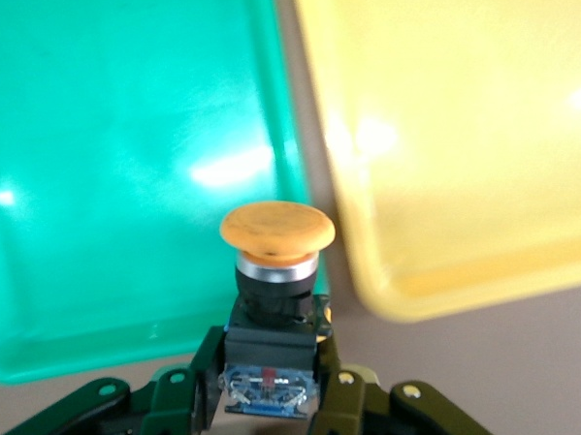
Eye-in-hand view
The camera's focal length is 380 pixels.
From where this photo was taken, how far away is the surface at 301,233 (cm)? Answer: About 12.6cm from the camera.
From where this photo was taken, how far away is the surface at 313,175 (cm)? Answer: About 27.1cm from the camera.
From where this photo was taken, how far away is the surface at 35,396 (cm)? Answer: About 28.8cm from the camera.
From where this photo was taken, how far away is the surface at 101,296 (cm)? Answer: About 28.2cm from the camera.
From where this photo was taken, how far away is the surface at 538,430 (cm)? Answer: About 28.9cm from the camera.
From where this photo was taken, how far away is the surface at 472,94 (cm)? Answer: About 26.7cm from the camera.
